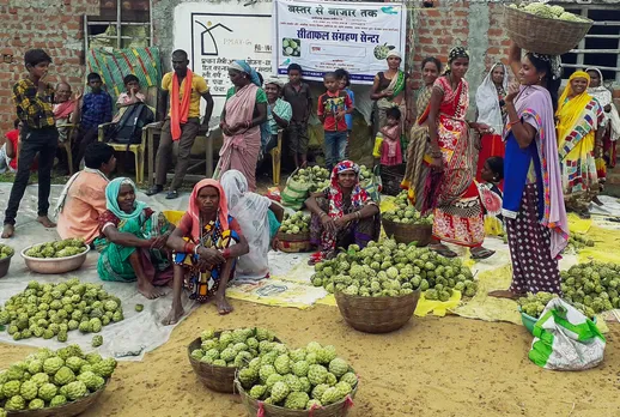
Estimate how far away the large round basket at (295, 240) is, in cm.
655.9
